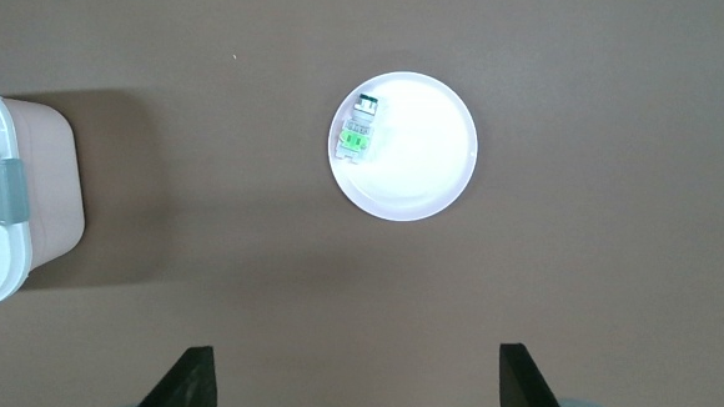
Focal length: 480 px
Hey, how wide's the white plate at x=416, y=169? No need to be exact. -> about 18 cm
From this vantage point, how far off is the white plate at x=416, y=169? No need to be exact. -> about 61 cm
